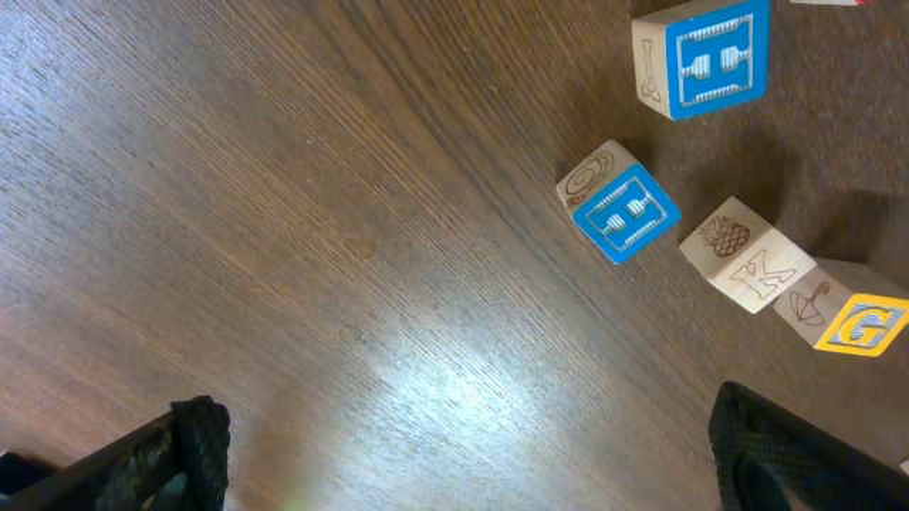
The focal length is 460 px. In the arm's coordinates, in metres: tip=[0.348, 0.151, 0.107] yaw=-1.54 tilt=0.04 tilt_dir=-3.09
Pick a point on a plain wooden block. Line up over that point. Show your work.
Plain wooden block: at (746, 257)
Spot straight below the gripper: (453, 206)
Error right in the image ~ 0.112 m
Error up in the image ~ -0.007 m
Image right, in the arm's axes = (cos(yaw), sin(yaw)) = (cos(-1.54), sin(-1.54)) = (0.031, -1.000)
Image up, in the arm's axes = (-sin(yaw), cos(yaw)) = (1.000, 0.031)
Move = error right * image right + error up * image up = 0.112 * (0.031, -1.000) + (-0.007) * (1.000, 0.031) = (-0.004, -0.112) m
Target = tip + move = (0.348, 0.151) + (-0.004, -0.112) = (0.344, 0.039) m
Length of the move = sqrt((-0.004)**2 + (-0.112)**2) = 0.112 m
Lined up before moving (within 0.02 m)? 0.112 >= 0.02, so no
